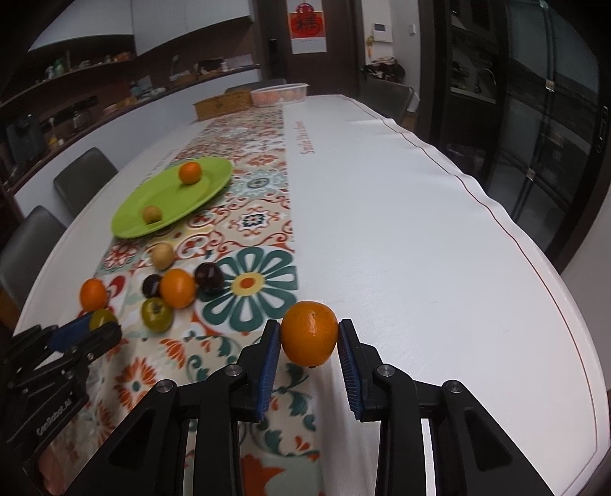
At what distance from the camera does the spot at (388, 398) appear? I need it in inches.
2.5 in
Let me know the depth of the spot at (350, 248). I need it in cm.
21.7 cm
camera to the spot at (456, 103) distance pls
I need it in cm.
133.7 cm
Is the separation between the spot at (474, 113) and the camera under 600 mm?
no
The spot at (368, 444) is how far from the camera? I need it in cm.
10.6 cm
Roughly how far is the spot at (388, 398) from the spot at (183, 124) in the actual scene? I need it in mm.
1295 mm
